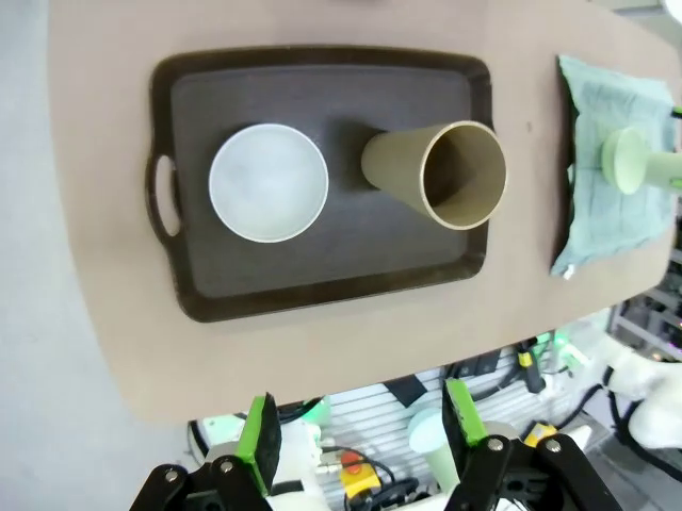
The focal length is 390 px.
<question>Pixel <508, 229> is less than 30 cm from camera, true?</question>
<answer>No.</answer>
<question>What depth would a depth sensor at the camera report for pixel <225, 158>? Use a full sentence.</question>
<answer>The z-distance from the camera to pixel <225, 158> is 38.7 cm.</answer>
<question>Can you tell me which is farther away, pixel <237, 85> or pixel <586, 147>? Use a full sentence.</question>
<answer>Of the pair pixel <237, 85> and pixel <586, 147>, the one farther out is pixel <586, 147>.</answer>
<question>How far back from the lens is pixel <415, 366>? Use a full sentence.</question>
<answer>Pixel <415, 366> lies at roughly 61.1 cm from the camera.</answer>
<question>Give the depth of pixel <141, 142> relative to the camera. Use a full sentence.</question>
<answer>The camera's distance to pixel <141, 142> comes out to 35.6 cm.</answer>
